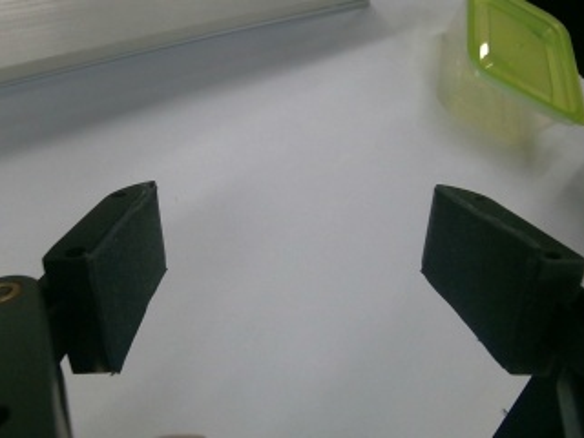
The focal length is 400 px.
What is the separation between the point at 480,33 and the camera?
32.0cm

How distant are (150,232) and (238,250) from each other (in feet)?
0.38

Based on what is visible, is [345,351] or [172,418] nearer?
[172,418]

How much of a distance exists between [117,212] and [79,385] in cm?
11.1

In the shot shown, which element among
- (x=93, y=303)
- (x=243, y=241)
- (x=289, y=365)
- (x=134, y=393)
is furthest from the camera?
(x=243, y=241)

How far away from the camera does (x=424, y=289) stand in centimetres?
24.8

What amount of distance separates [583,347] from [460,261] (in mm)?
30

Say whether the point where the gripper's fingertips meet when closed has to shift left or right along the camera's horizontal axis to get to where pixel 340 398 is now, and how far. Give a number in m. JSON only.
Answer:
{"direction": "right", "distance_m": 0.025}

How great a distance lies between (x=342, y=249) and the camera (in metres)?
0.24

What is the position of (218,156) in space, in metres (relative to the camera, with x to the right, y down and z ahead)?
(-0.045, -0.038, 0.238)

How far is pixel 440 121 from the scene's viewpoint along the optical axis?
0.34m

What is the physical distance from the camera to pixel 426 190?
11.46 inches

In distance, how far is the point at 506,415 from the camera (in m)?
0.23

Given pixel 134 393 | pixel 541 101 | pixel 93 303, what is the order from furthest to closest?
1. pixel 541 101
2. pixel 134 393
3. pixel 93 303

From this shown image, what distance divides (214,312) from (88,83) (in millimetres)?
156

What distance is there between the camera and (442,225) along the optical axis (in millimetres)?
104

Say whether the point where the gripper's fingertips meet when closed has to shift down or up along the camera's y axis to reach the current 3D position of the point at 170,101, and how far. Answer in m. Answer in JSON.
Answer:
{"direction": "up", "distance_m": 0.069}

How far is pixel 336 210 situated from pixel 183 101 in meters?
0.12

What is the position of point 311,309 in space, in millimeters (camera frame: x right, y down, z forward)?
(10, 48, 213)

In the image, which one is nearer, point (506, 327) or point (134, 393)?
point (506, 327)

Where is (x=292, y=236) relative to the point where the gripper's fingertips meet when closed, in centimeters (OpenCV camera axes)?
(0.2, 1.5, 12.3)

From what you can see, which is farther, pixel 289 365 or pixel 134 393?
pixel 289 365

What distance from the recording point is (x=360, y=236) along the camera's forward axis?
0.25 m

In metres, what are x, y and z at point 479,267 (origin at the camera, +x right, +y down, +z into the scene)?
(0.042, 0.011, 0.091)

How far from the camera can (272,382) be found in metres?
0.19

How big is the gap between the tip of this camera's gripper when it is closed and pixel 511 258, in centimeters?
5.4

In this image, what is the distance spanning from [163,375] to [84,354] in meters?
0.11
